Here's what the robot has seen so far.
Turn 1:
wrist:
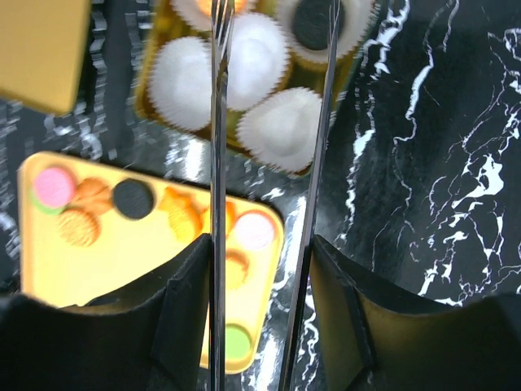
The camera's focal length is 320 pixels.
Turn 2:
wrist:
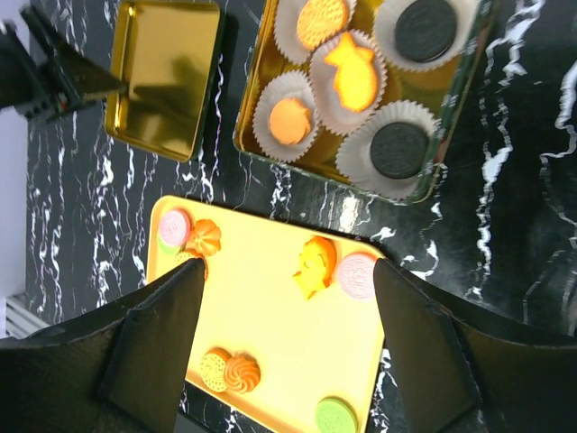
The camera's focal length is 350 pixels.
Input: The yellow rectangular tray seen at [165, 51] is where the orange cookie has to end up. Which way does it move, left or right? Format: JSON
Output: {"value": "left"}
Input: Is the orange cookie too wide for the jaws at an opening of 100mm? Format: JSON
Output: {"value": false}
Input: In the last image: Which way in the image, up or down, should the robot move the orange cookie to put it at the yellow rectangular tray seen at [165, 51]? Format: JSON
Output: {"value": "up"}
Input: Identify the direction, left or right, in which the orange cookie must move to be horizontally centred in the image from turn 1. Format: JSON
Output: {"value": "right"}
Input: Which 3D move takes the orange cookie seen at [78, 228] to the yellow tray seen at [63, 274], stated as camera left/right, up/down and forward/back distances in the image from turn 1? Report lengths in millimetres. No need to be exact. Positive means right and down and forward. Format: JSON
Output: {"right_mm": -38, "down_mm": 62, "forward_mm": 33}
